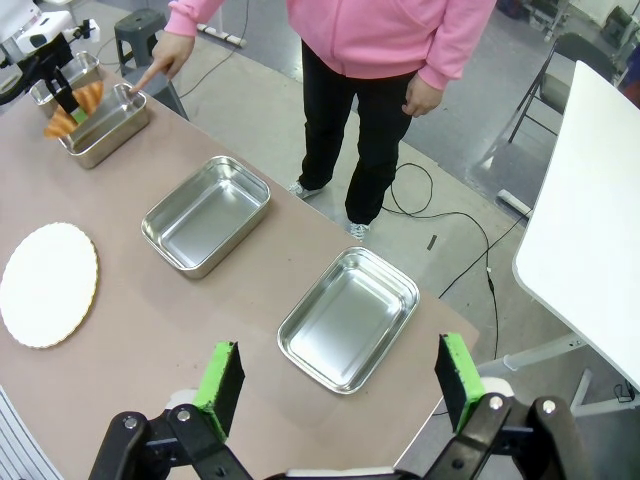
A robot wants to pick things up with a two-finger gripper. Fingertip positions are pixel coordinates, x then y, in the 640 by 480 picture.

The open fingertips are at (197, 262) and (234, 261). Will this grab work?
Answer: No

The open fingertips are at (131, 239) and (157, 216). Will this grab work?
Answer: No

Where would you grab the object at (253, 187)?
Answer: [[222, 235], [259, 241]]

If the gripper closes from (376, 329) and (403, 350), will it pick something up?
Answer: Yes

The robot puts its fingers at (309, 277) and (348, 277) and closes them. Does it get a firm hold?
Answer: No

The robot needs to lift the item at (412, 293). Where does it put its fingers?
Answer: [[373, 337], [399, 349]]

